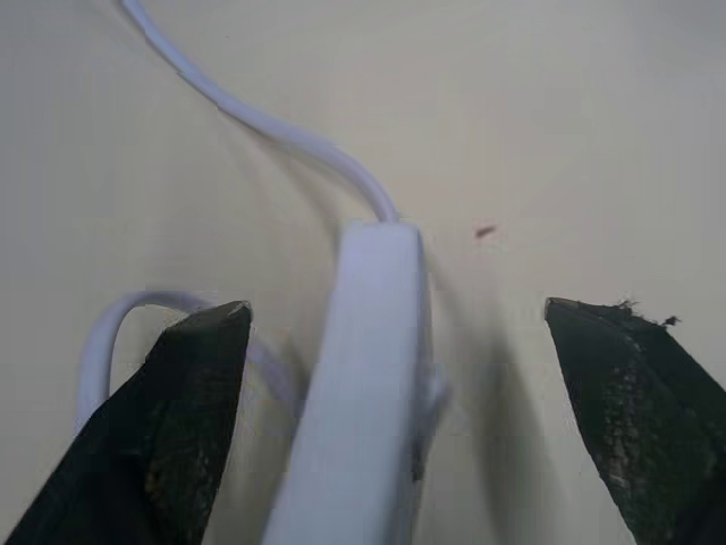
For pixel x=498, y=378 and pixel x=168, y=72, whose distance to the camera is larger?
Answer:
pixel x=168, y=72
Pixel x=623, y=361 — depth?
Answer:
0.071 meters
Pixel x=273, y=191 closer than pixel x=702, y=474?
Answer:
no
